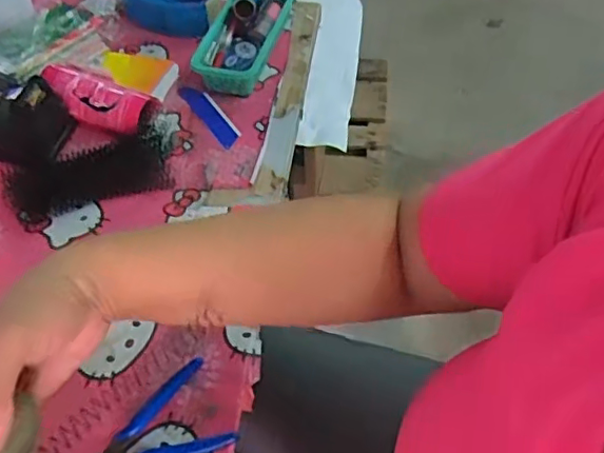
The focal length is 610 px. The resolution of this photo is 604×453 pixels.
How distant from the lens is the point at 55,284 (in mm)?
360

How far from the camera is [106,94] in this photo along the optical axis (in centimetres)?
75.3

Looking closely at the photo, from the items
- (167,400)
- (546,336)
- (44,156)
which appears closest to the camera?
(546,336)

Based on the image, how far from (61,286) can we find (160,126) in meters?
0.420

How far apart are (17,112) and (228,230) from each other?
1.448 ft

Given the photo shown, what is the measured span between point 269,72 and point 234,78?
74mm

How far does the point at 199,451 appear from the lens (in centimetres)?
53.7

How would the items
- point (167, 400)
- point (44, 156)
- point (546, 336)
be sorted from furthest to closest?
point (44, 156) → point (167, 400) → point (546, 336)

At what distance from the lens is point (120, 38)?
897 millimetres

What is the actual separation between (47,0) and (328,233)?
69.8 centimetres

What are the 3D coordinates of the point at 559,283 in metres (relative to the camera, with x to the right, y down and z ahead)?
(0.104, 0.023, 0.238)

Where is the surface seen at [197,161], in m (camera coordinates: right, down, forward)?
(-0.122, -0.081, 0.738)

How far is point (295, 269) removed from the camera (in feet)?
1.291

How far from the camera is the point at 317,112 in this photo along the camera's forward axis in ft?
4.028

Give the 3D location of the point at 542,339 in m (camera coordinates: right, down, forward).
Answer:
(0.095, 0.044, 0.234)

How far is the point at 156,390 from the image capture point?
57.6 centimetres

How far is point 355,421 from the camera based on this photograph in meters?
0.572

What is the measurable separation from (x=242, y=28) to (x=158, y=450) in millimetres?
552

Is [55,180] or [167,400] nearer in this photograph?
[167,400]

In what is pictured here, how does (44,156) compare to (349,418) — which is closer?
(349,418)

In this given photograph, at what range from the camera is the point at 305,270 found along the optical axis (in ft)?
1.293

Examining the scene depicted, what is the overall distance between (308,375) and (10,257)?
337 mm
